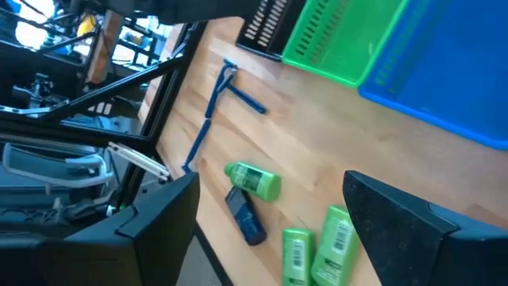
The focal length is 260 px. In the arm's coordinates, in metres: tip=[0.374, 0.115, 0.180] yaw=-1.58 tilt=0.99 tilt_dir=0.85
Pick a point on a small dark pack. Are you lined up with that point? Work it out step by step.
Small dark pack: pixel (244, 214)
Going straight down, the gripper lands at: (423, 193)
Error right in the picture ≈ -0.212 m
Error up in the picture ≈ -0.027 m
Picture right, in the arm's axes = (cos(yaw), sin(yaw)) = (cos(-1.58), sin(-1.58)) = (-0.009, -1.000)
Picture up, in the arm's axes = (-sin(yaw), cos(yaw)) = (1.000, -0.009)
Move = error right · picture right + error up · picture up = -0.212 · (-0.009, -1.000) + (-0.027) · (1.000, -0.009) = (-0.025, 0.212) m
New position = tip + move = (0.374, 0.115) + (-0.025, 0.212) = (0.349, 0.327) m
Distance to move = √((-0.025)² + 0.212²) = 0.213 m
Lined up (within 0.02 m)? 0.213 ≥ 0.02, so no
